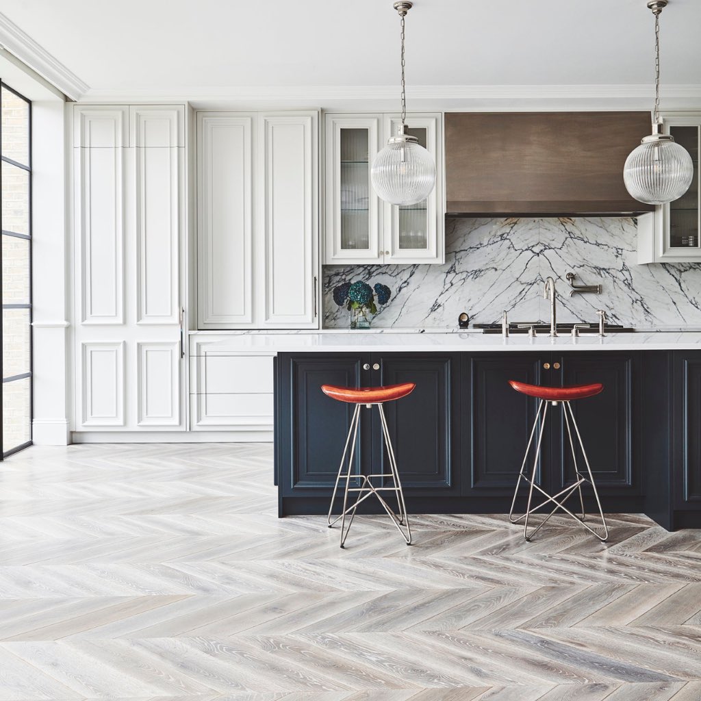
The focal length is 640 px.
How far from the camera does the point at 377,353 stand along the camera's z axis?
125 inches

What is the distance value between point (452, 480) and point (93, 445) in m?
3.10

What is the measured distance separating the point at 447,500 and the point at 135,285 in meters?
3.05

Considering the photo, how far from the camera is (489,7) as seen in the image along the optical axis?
143 inches

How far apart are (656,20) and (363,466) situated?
9.64 ft

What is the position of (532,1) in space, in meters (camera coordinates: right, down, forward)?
(1.01, -1.93, 3.56)

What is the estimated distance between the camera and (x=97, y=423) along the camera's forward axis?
198 inches

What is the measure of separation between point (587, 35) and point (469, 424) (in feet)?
8.67

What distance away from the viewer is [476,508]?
329 centimetres

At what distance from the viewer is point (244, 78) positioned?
4734mm

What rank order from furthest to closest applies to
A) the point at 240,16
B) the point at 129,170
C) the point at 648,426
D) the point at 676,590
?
the point at 129,170
the point at 240,16
the point at 648,426
the point at 676,590

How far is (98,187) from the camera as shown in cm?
497

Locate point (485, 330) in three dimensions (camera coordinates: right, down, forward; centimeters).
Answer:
(108, -16, 512)

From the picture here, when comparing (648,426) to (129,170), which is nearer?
(648,426)

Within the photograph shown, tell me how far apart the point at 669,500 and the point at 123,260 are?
13.3 ft

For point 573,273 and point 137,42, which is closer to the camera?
point 137,42

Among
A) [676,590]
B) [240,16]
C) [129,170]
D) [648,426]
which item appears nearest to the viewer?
[676,590]

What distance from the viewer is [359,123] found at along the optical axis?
5164mm

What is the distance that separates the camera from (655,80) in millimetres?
4805

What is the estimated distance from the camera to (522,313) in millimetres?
5559

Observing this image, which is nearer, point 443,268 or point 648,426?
point 648,426

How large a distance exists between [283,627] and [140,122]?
416cm

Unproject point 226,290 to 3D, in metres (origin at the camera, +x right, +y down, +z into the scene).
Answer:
(-0.98, -0.48, 5.13)
